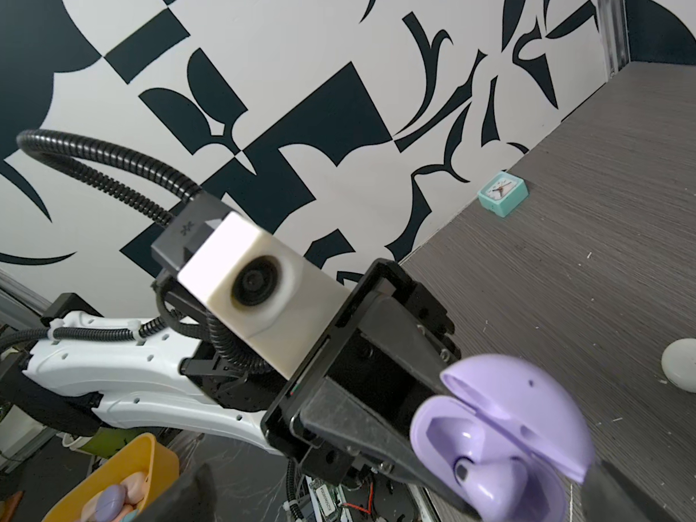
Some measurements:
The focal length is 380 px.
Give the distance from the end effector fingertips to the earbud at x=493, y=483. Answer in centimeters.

about 2.6 centimeters

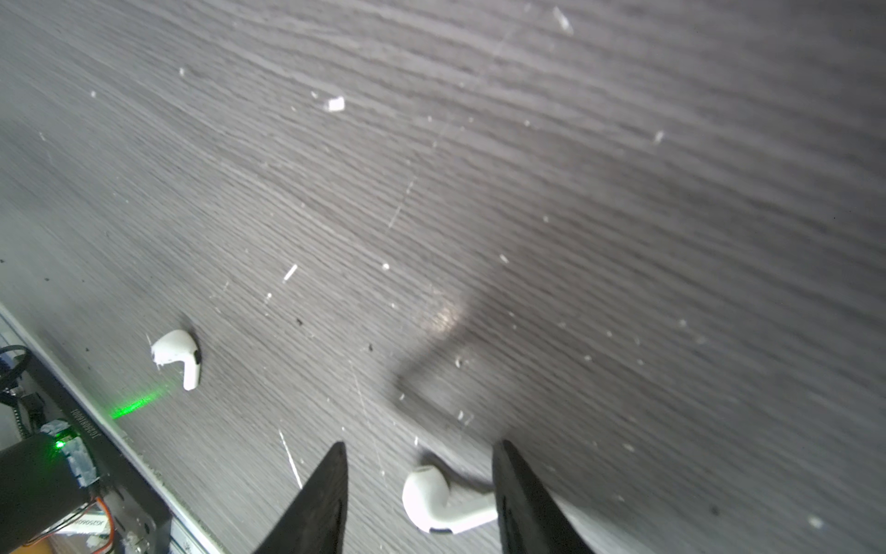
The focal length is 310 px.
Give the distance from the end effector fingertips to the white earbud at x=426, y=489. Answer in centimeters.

about 2.0 centimeters

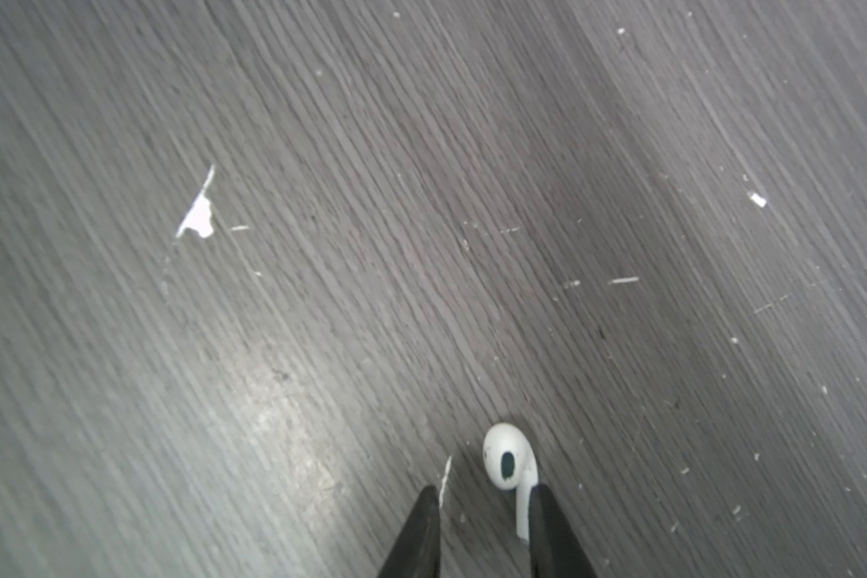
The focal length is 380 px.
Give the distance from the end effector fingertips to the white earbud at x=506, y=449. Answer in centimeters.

about 1.9 centimeters

